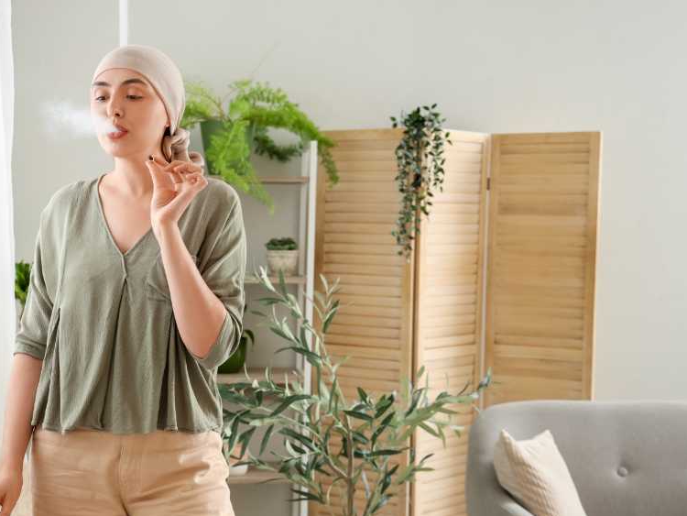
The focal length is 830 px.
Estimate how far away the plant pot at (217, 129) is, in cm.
367.4
